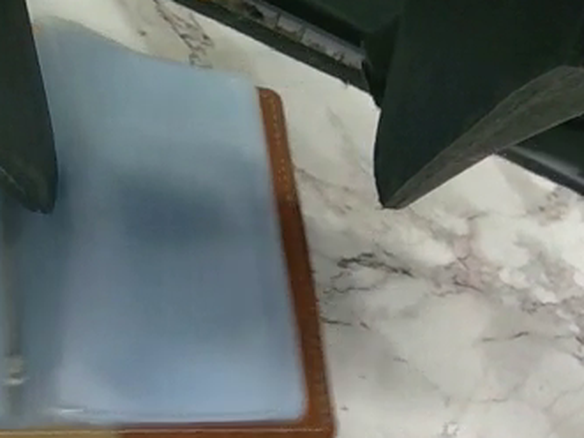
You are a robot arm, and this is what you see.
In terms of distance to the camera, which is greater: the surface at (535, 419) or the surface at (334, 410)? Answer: The surface at (535, 419).
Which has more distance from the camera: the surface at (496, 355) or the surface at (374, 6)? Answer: The surface at (374, 6).
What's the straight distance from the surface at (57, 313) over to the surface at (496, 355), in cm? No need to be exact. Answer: 15 cm.
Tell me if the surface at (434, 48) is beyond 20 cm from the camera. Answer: No.
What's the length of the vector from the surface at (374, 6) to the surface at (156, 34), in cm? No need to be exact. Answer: 11 cm.
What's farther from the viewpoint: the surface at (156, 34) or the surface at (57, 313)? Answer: The surface at (156, 34).
